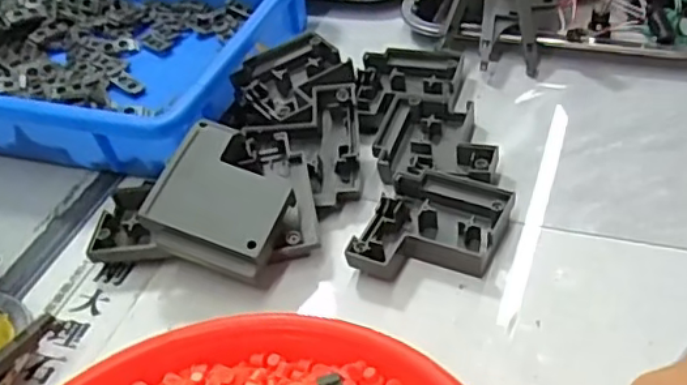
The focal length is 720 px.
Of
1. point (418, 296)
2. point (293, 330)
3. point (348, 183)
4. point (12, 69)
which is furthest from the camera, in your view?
point (12, 69)

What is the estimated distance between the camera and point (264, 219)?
417mm

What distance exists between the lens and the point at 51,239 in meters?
0.50

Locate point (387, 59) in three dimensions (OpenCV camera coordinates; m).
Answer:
(0.035, -0.104, 0.573)

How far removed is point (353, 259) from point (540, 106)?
205mm

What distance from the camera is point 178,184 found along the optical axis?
427 millimetres

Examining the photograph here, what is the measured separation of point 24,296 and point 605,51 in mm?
437

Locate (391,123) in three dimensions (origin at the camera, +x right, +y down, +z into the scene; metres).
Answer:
(0.035, -0.050, 0.528)

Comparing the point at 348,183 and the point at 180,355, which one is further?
the point at 348,183

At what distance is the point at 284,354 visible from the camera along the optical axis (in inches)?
14.58

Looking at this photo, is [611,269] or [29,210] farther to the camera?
[29,210]

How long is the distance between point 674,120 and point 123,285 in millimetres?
382

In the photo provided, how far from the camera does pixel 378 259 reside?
416mm

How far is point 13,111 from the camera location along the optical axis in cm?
51.7

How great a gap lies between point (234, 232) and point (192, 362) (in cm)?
7.7

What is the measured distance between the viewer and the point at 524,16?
561 millimetres

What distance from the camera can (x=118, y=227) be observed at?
18.75 inches

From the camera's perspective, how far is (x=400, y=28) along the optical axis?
0.62m

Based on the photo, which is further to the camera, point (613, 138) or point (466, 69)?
point (466, 69)

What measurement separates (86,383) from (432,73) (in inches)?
12.94

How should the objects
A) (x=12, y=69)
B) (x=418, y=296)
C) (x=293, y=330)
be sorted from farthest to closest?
(x=12, y=69) → (x=418, y=296) → (x=293, y=330)

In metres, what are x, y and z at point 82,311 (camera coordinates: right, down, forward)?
(-0.152, 0.070, 0.444)

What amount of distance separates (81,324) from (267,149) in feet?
0.50
